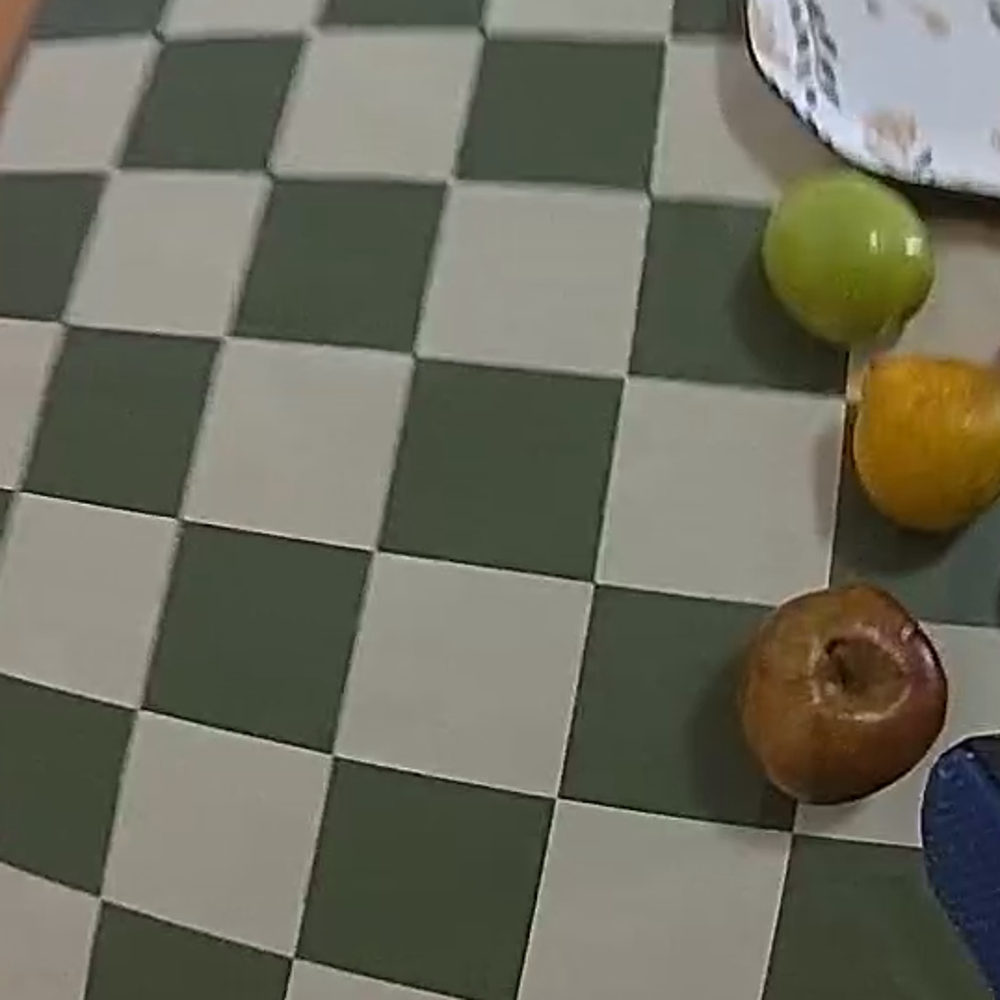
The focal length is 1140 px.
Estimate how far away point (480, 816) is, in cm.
36.9
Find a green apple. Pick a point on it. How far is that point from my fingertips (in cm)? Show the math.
Where the fingertips would meet: pixel (448, 706), depth ≈ 13.1 cm
Green apple: pixel (850, 259), depth ≈ 35.9 cm
Forward = object depth - fingertip depth = 35.9 - 13.1 = 22.8 cm
Right of the fingertips ≈ 13.2 cm
Down from the fingertips ≈ -8.4 cm
Total distance = √(forward² + right² + down²) = √(22.8² + 13.2² + (-8.4)²) = 27.7 cm
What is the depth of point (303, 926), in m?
0.369
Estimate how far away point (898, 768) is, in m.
0.302
